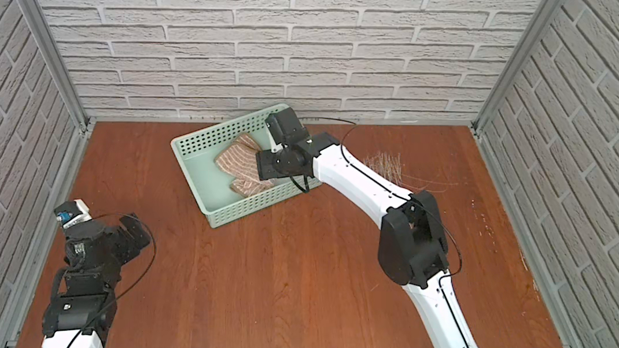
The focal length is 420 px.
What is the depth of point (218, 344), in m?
0.843
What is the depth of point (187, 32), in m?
1.046
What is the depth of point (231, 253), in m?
0.970
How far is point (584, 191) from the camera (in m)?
0.868
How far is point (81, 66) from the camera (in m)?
1.124
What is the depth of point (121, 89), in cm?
118.8
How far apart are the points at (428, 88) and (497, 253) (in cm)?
47.5
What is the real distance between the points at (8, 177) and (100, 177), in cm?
23.0
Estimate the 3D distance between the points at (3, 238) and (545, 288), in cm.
122.2
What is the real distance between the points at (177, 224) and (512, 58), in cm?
95.1
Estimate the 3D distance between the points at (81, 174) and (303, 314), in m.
0.683
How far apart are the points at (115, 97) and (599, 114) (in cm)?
115.9
